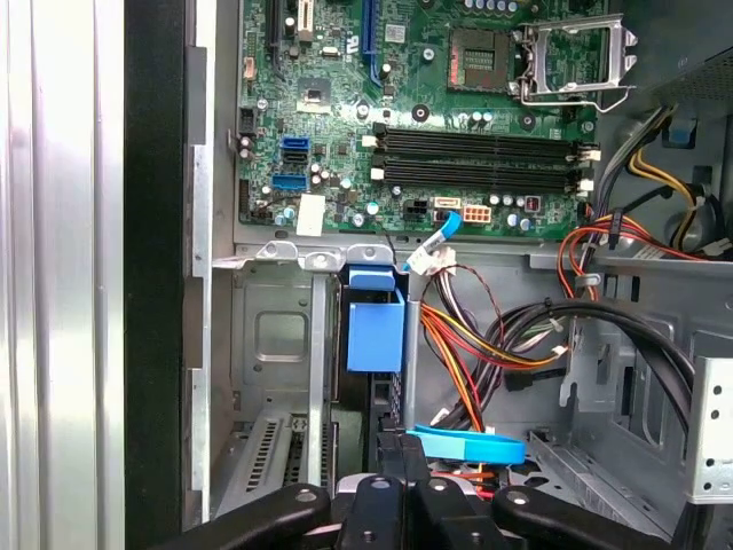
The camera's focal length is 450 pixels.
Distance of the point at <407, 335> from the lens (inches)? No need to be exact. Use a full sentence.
The point at <407, 335> sits 7 in from the camera.
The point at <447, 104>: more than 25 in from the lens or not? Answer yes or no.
No.
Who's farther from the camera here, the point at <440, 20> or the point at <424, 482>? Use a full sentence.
Looking at the point at <440, 20> and the point at <424, 482>, the one further back is the point at <440, 20>.
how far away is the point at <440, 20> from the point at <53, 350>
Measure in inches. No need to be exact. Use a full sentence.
A string stretched from the point at <53, 350> to the point at <440, 20> would measure 14 in.
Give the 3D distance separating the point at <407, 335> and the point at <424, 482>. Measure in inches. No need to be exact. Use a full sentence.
Between the point at <407, 335> and the point at <424, 482>, the distance is 3 in.
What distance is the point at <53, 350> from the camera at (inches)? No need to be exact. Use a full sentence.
The camera is separated from the point at <53, 350> by 12 in.
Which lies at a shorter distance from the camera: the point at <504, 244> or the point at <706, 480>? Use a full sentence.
The nearer to the camera, of the point at <504, 244> and the point at <706, 480>, is the point at <706, 480>.
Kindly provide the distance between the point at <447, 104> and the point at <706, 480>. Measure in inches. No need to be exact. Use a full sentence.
Going straight from the point at <447, 104> to the point at <706, 480> covers 10 in.
